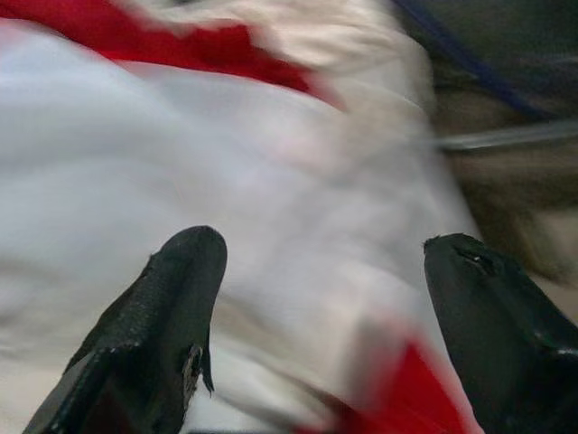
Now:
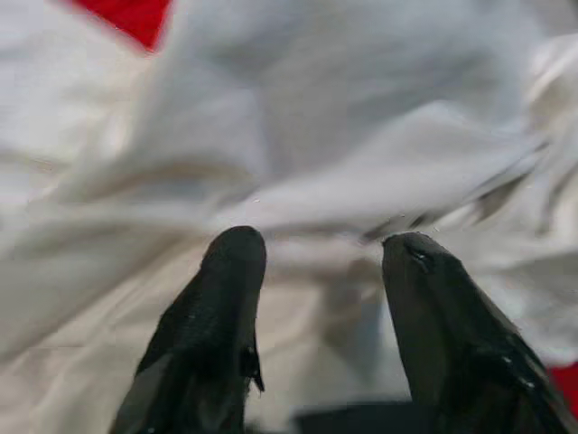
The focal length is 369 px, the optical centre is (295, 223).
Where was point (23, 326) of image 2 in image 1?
out of view
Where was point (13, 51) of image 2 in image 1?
out of view
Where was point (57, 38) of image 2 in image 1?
out of view
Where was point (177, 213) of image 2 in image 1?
out of view
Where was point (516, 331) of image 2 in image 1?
on the gripper
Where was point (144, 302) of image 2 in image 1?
out of view
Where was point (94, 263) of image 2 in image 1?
out of view
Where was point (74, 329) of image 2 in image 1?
out of view
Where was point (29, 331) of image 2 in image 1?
out of view
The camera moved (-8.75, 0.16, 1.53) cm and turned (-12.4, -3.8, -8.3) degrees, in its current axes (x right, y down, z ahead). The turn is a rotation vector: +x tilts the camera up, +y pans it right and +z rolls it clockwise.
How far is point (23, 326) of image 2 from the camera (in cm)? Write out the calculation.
Match in image 1: out of view, so can't triangulate
Depth by eye ≈ 12.5 cm
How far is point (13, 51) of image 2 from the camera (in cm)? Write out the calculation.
Match in image 1: out of view, so can't triangulate
Depth by eye ≈ 14.3 cm
